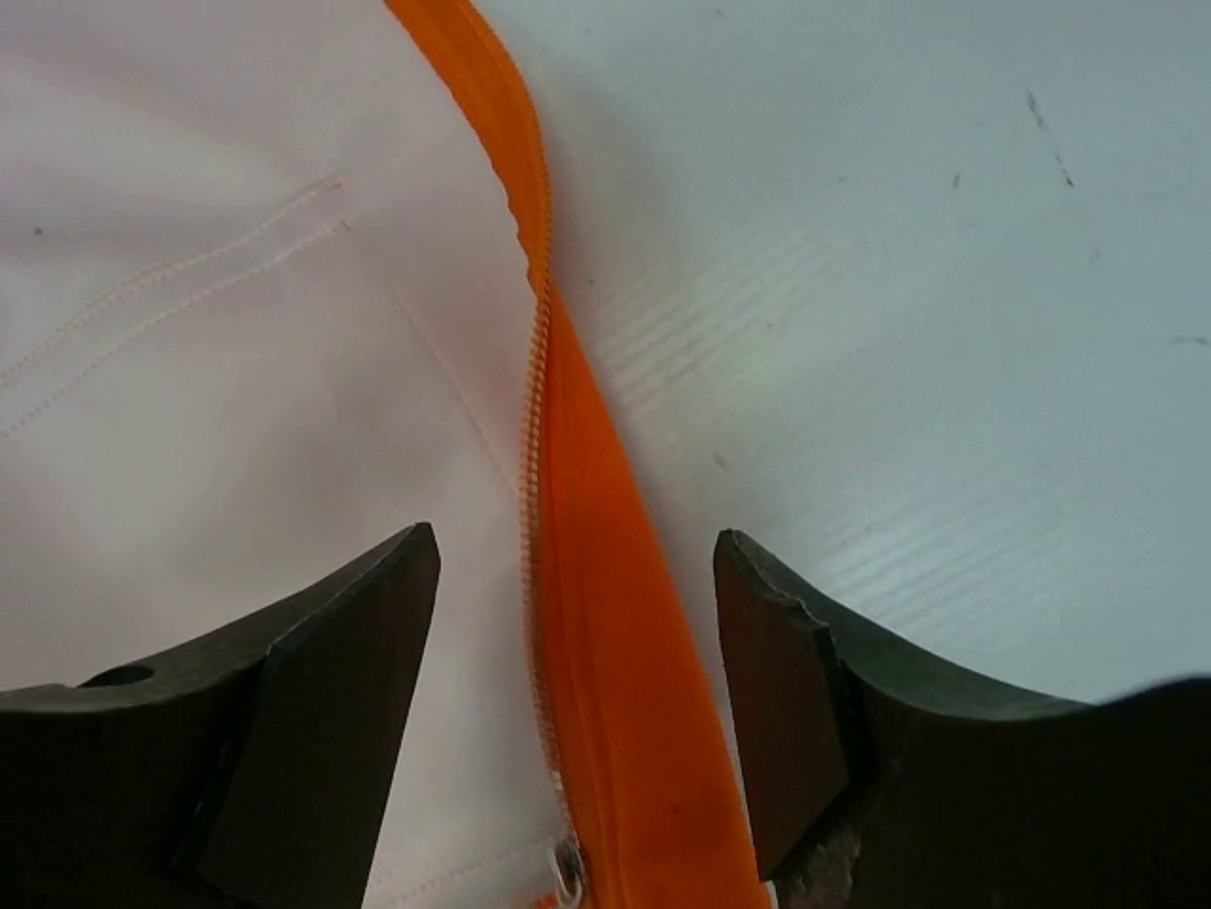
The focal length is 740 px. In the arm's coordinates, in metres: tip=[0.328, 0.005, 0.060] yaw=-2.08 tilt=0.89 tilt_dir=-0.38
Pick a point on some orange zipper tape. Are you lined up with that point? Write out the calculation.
Orange zipper tape: pixel (600, 627)
Going straight down, the gripper lands at: (596, 536)
Offset right in the image ≈ 0.001 m
Offset up in the image ≈ -0.021 m
Image right, in the arm's axes = (cos(yaw), sin(yaw)) = (cos(-2.08), sin(-2.08)) = (-0.487, -0.873)
Image up, in the arm's axes = (-sin(yaw), cos(yaw)) = (0.873, -0.487)
Move = offset right · image right + offset up · image up = 0.001 · (-0.487, -0.873) + (-0.021) · (0.873, -0.487) = (-0.019, 0.009) m
Goal = tip + move = (0.328, 0.005) + (-0.019, 0.009) = (0.309, 0.014) m
Length of the move = √((-0.019)² + 0.009²) = 0.021 m
Lined up (within 0.02 m)? 0.021 ≥ 0.02, so no
